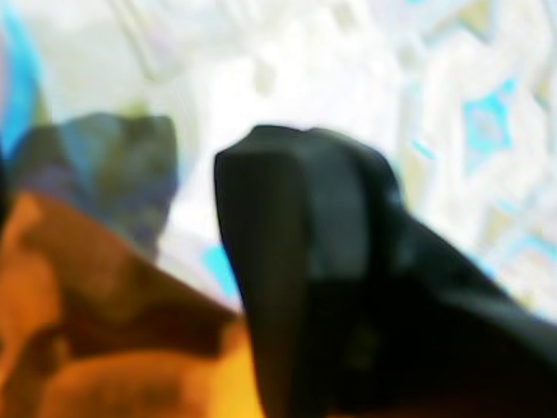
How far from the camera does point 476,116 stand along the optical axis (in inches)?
8.48

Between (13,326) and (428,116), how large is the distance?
5.04 inches

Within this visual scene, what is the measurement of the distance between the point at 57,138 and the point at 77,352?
0.132ft

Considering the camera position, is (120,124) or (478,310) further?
(120,124)

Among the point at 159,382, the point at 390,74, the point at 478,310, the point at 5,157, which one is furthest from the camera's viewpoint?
the point at 390,74

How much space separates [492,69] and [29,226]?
0.152 meters

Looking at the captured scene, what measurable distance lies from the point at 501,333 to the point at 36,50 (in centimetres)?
8.4

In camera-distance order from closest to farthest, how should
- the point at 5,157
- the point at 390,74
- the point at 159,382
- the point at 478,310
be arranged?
the point at 478,310 → the point at 5,157 → the point at 159,382 → the point at 390,74

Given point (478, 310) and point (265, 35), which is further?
point (265, 35)

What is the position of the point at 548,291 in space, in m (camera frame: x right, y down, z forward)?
(0.094, 0.030, 0.270)

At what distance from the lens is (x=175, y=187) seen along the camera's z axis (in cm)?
13.8

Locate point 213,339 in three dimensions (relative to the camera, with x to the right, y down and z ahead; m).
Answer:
(-0.014, 0.028, 0.148)

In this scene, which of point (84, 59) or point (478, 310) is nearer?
point (478, 310)

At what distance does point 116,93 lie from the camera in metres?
0.126

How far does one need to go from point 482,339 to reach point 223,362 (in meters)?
0.085

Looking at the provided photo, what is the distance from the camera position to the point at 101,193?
0.126 metres

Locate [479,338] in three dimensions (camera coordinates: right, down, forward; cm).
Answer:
(2.0, 1.3, 7.6)

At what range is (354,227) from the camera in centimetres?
8.4

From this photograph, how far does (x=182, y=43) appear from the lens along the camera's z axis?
0.136 metres

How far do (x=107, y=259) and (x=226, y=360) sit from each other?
40 mm

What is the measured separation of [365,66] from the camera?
0.579 feet

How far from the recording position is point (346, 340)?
0.287 ft

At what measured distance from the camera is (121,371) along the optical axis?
0.436 ft
